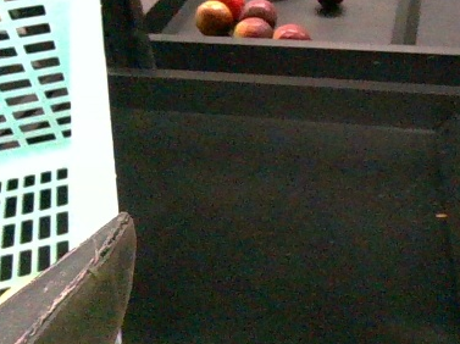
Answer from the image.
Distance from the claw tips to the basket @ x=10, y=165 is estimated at 40.7 cm.
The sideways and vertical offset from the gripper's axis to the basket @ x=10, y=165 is 25.5 cm to the left and 17.0 cm down.
